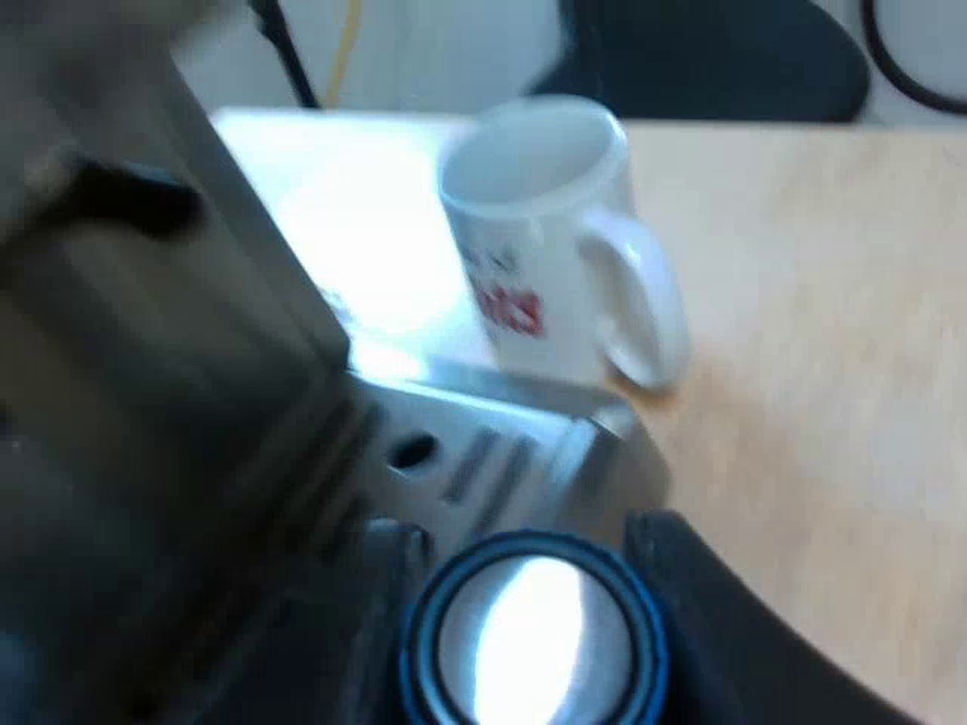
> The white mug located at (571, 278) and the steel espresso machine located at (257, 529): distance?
15.4 centimeters.
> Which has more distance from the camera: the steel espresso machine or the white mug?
The white mug.
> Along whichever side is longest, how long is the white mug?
12.5 centimeters.
